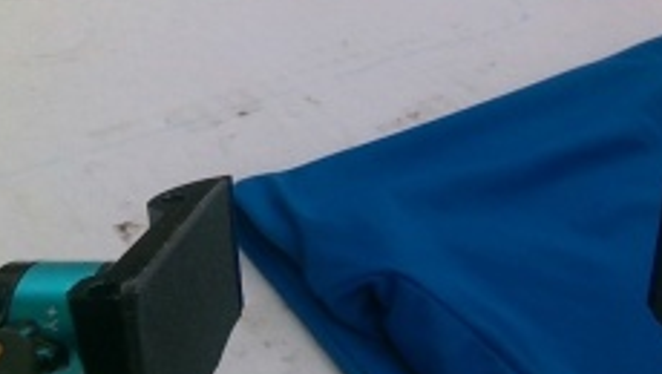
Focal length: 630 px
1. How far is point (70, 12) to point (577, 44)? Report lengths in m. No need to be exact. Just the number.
0.28
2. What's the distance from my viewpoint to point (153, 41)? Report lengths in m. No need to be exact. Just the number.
0.28
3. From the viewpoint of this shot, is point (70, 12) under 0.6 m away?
yes
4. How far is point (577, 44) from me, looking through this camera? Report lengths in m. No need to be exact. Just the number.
0.37
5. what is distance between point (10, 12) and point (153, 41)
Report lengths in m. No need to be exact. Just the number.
0.06
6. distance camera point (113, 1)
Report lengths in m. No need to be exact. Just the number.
0.30
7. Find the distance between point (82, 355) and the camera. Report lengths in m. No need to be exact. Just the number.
0.07
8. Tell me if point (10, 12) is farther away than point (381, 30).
no
